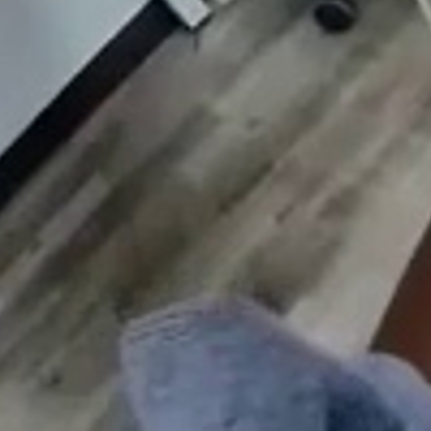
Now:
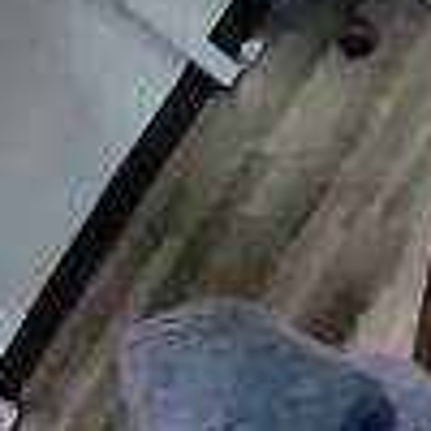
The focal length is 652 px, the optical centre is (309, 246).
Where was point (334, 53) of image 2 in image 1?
[307, 23]
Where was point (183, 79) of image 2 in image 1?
[145, 10]
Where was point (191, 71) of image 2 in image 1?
[156, 2]
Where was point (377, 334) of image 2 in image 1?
hidden
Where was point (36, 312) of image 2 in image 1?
out of view
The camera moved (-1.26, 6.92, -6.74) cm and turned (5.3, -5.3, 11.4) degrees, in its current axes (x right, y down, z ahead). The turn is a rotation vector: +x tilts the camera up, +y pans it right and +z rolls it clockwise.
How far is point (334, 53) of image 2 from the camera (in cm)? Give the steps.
Same point in image 1: (307, 23)
Lens distortion: too large to triangulate
Depth by eye ≈ 115.9 cm
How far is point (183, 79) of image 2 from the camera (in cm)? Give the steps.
Same point in image 1: (145, 10)
Lens distortion: too large to triangulate
Depth by eye ≈ 139.4 cm
